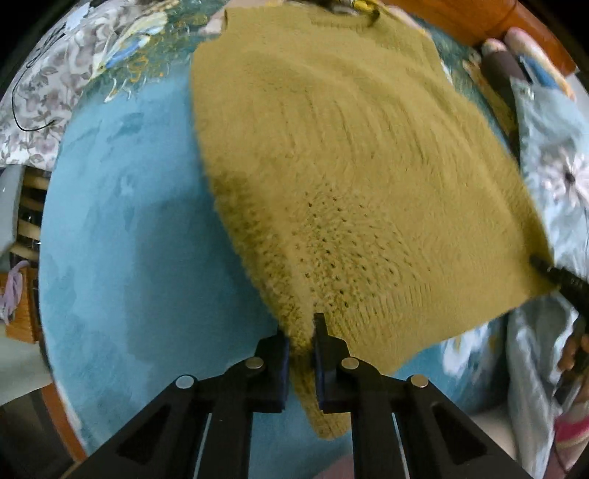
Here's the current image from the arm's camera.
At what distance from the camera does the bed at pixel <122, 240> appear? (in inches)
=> 6.0 in.
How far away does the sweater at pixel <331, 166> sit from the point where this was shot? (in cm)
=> 17.3 cm.
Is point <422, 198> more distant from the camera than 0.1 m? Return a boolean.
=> True
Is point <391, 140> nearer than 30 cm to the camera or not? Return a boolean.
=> True
